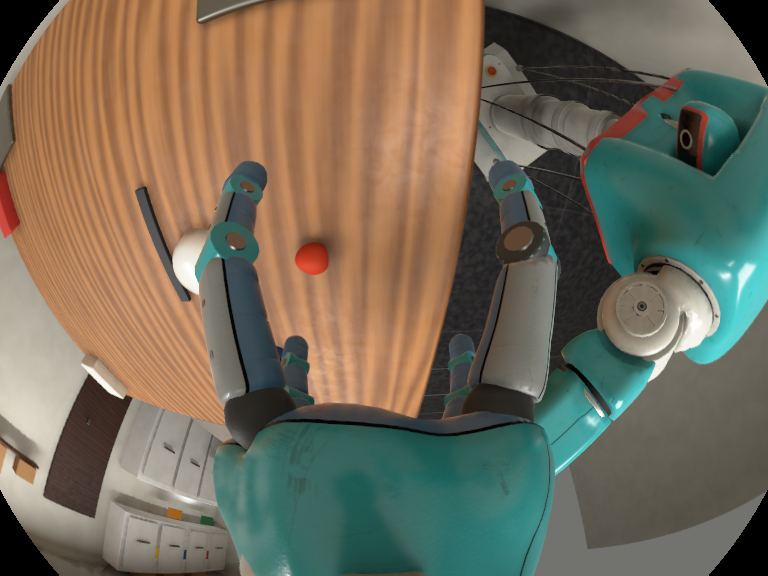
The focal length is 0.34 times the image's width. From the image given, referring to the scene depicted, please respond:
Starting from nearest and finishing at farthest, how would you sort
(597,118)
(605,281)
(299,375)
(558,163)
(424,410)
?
(299,375) → (597,118) → (558,163) → (605,281) → (424,410)

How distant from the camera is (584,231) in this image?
1319mm

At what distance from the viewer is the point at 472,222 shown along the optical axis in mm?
1311

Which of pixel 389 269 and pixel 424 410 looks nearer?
pixel 389 269

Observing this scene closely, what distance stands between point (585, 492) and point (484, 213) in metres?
6.65

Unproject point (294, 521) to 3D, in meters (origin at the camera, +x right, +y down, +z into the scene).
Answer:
(-0.011, 0.028, 0.021)

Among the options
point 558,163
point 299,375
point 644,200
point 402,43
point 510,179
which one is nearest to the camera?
point 510,179

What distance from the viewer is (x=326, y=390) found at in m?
0.73

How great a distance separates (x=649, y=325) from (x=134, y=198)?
776mm

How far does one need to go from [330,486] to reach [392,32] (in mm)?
401

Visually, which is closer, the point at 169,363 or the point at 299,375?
the point at 299,375

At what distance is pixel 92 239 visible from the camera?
0.36m

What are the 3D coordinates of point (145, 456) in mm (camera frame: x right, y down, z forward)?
(-2888, 2041, 1726)

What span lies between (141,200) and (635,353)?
2.404 feet

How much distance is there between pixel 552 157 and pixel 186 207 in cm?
151.3

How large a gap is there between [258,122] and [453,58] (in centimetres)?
28.2

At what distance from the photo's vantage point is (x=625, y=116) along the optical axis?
8.07 inches

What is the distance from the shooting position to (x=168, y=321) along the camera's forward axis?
0.55 meters

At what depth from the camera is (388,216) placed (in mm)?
395

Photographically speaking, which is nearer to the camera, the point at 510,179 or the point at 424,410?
the point at 510,179

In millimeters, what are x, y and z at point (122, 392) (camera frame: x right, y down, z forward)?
(-1506, 602, 873)

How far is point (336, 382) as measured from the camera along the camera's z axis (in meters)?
0.70

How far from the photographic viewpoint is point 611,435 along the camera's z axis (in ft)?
10.37
